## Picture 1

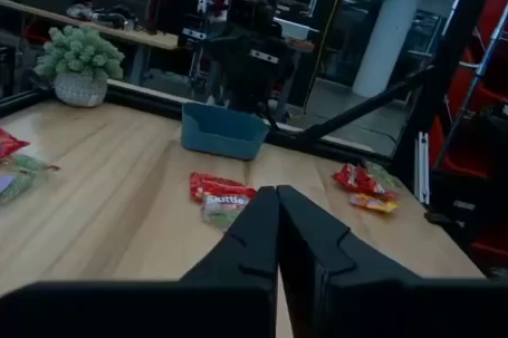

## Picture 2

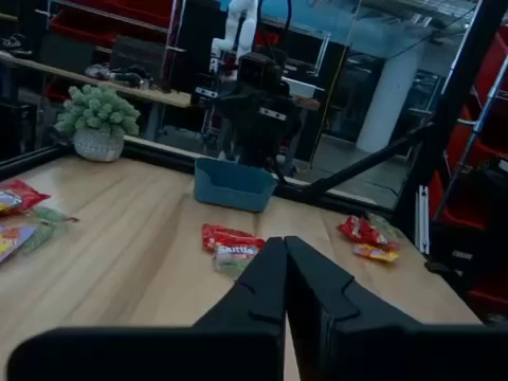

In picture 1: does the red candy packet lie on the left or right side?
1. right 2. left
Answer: 1
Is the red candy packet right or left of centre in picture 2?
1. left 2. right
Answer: 2
